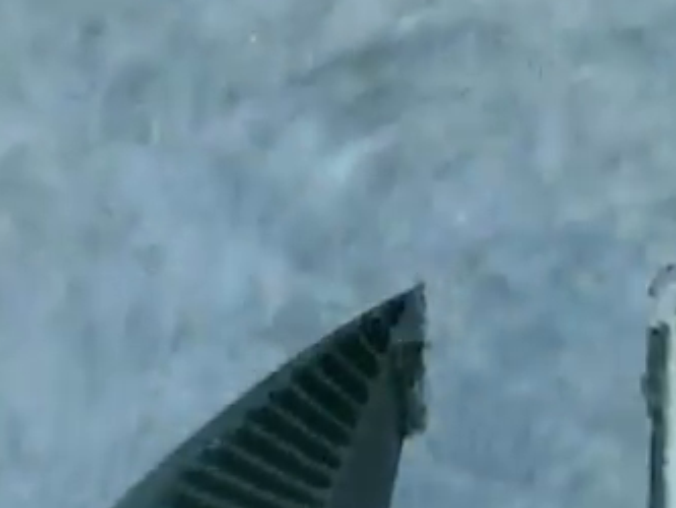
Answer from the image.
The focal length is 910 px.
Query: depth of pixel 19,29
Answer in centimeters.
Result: 17.3 cm
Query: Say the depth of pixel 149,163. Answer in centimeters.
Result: 16.2 cm
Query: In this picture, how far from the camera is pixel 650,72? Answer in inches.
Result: 5.3 in
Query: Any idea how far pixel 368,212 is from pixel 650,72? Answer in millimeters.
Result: 50 mm
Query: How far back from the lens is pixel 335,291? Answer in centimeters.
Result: 14.9 cm
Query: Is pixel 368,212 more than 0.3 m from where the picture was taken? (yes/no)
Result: no
